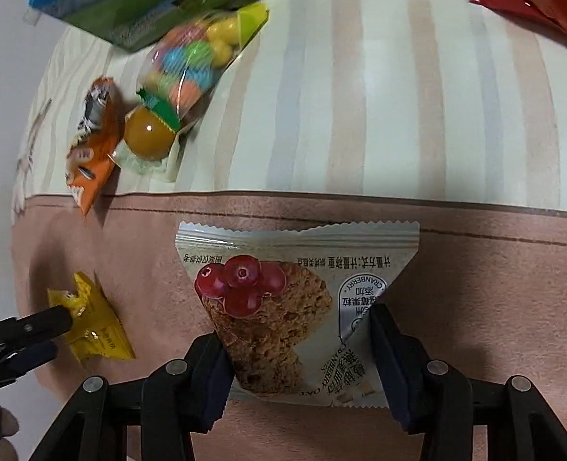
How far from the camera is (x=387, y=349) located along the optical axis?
3.20 inches

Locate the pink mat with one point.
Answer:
(523, 292)

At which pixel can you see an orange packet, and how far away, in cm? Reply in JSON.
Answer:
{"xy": [92, 138], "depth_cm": 18.8}

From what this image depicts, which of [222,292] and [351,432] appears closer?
[222,292]

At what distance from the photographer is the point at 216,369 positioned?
79 millimetres

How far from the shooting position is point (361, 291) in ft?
0.31

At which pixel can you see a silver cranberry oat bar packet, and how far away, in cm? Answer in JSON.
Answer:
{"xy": [293, 306], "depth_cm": 9.5}

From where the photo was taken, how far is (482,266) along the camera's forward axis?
3.86 inches

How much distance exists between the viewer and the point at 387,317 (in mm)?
92

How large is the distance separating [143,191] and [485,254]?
200 mm

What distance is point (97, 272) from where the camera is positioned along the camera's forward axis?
208 millimetres

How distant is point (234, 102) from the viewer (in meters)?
0.15

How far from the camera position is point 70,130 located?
232mm

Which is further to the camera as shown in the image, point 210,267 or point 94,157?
point 94,157

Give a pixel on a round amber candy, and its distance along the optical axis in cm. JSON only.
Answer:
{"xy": [147, 131], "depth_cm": 17.0}

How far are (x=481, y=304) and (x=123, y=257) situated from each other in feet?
0.72

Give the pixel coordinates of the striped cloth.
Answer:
(403,90)

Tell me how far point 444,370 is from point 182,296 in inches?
5.75

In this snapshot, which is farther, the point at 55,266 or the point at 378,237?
the point at 55,266

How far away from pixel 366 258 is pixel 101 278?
0.21 metres

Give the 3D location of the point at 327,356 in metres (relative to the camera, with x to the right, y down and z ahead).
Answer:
(0.015, 0.044, 0.097)

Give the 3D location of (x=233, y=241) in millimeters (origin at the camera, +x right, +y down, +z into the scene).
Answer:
(-17, 4, 102)
